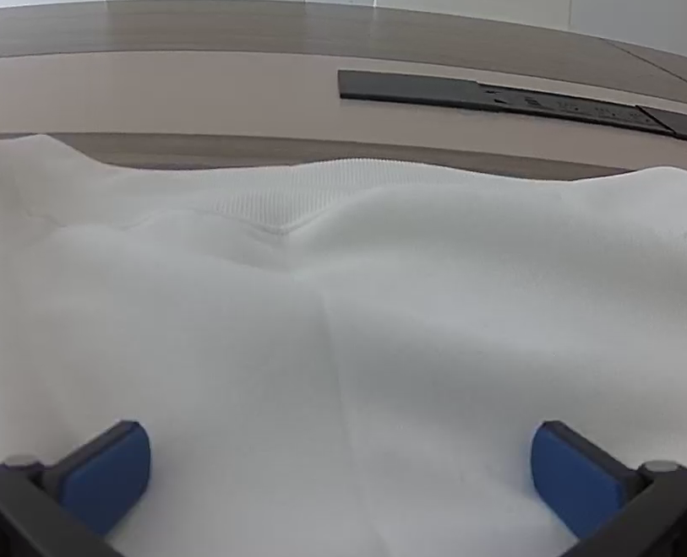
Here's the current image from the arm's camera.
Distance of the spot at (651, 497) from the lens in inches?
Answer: roughly 3.3 in
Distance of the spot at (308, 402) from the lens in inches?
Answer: roughly 6.0 in
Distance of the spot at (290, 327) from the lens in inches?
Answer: roughly 6.6 in
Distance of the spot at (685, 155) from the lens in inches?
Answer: roughly 17.5 in
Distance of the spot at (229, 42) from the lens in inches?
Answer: roughly 25.7 in
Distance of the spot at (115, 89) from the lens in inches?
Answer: roughly 18.4 in
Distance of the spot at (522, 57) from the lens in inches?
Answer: roughly 28.5 in
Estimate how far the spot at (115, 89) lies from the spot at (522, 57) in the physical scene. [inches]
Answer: roughly 19.5 in
